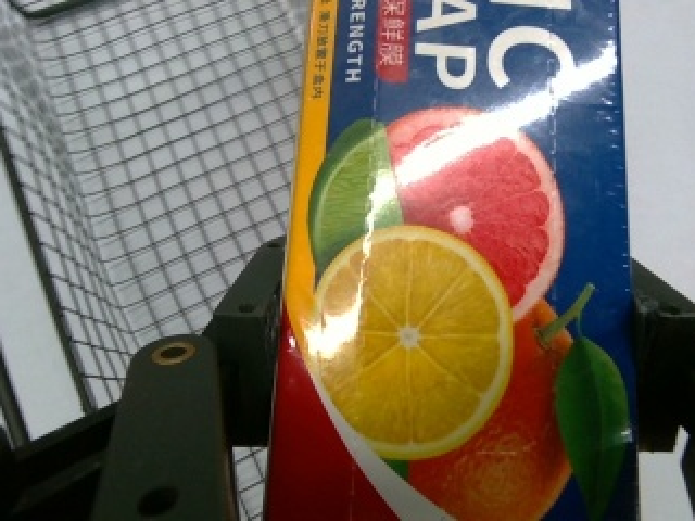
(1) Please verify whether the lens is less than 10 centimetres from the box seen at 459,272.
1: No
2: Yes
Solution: 2
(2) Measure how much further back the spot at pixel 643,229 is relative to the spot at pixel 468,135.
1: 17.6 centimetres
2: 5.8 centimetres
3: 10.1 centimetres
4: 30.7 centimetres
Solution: 1
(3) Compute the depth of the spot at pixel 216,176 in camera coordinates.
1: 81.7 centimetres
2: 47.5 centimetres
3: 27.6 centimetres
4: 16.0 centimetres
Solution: 3
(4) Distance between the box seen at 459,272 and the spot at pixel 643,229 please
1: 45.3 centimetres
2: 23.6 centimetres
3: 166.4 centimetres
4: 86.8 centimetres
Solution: 2
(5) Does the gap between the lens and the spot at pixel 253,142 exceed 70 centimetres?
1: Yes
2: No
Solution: 2
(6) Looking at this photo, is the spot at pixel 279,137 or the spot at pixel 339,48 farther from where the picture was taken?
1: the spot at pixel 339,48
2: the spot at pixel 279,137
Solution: 2
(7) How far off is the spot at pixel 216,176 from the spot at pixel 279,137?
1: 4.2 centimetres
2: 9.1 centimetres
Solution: 1
